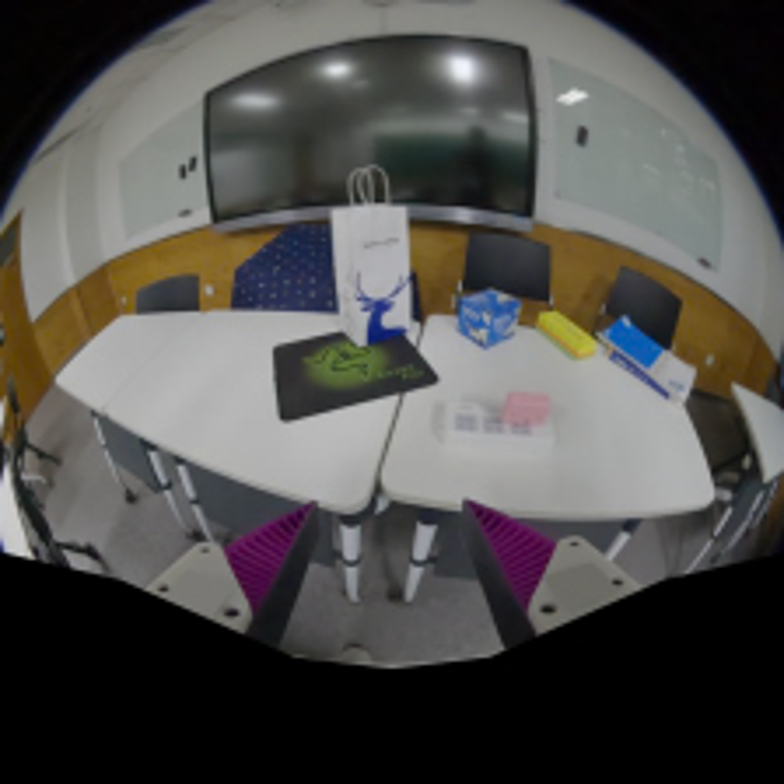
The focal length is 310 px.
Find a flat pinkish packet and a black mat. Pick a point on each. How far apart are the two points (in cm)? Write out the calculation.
Flat pinkish packet: at (530, 407), depth ~ 40.6 cm
Black mat: at (355, 369), depth ~ 59.2 cm
Gap across the image ~ 27.7 cm
Depth gap = 59.2 - 40.6 = 18.6 cm
Total distance = sqrt(gap across the image**2 + depth gap**2) = sqrt(27.7**2 + 18.6**2) = 33.4 cm
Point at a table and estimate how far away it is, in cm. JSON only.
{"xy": [194, 379], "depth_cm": 58.3}
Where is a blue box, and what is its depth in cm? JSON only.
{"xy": [642, 348], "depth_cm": 62.3}
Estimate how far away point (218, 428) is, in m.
0.476
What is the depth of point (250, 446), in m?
0.449
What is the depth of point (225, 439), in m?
0.458
